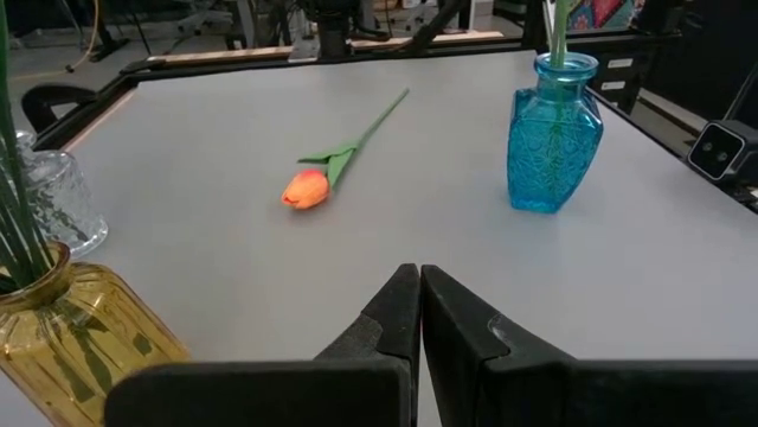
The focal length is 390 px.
Is the orange tulip bud small enough across to fit a 0.06m opening?

Yes

Tell me the distance from the camera to the yellow vase. I need it in metres. Roughly is fine.

The camera is 0.17m from the yellow vase.

Range to the orange tulip bud, in metres? Roughly is fine.

The orange tulip bud sits about 0.34m away.

